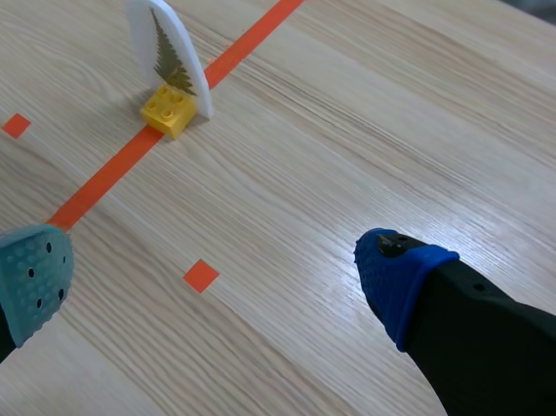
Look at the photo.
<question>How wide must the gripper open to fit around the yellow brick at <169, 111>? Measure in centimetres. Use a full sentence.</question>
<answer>Width-wise, the yellow brick at <169, 111> comes in at 3.6 cm.</answer>
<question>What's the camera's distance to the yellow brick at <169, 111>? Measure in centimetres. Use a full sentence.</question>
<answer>The distance from the camera to the yellow brick at <169, 111> comes out to 30.8 cm.</answer>
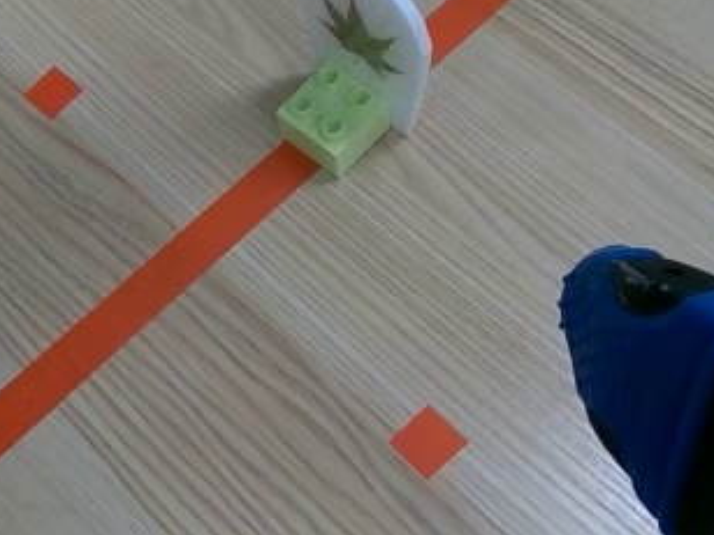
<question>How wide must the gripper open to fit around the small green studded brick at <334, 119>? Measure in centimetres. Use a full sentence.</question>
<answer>Width-wise, the small green studded brick at <334, 119> comes in at 3.6 cm.</answer>
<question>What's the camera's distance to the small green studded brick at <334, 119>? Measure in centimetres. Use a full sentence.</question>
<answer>The distance from the camera to the small green studded brick at <334, 119> comes out to 35.0 cm.</answer>
